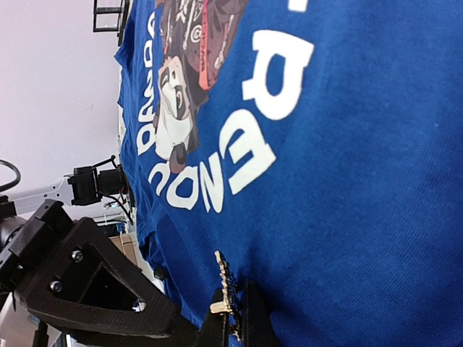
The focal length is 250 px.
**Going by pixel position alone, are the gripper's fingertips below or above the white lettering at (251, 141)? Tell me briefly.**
The gripper's fingertips appear below the white lettering at (251, 141) in the shot.

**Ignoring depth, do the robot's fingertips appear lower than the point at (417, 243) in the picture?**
Yes.

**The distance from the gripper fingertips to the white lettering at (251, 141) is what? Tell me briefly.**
The distance from the fingertips to the white lettering at (251, 141) is 0.065 metres.

